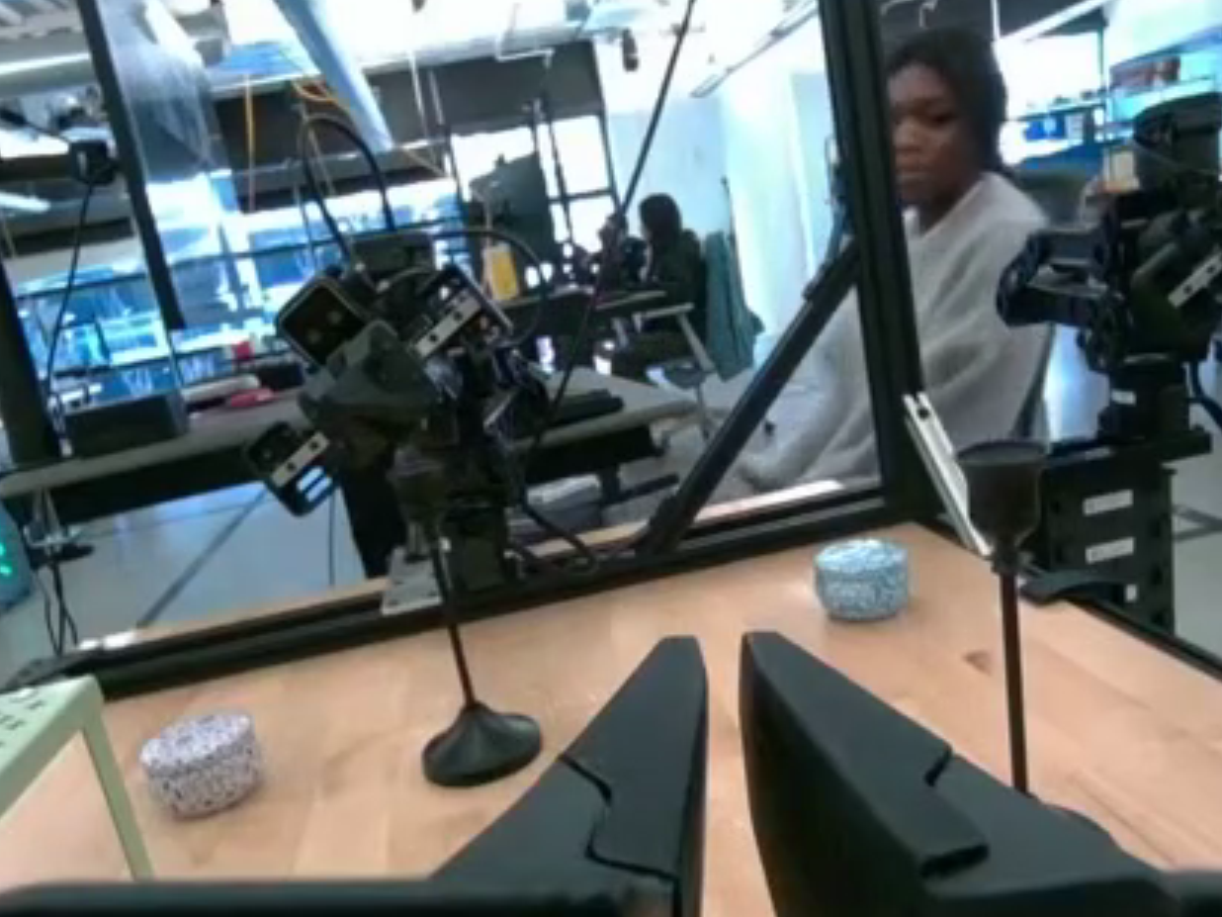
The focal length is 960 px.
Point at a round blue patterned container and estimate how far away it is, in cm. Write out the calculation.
Position in the image: (858, 565)
Endpoints: (817, 580), (909, 580)
Size in pixels = 909 - 817 = 92 px
Real size ~ 5.9 cm
Distance from the camera = focal length * real size / size in pixels = 960 * 5.9 / 92 = 61.6 cm
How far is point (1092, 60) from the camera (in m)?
4.387
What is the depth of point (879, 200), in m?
0.749
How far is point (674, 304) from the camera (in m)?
3.619
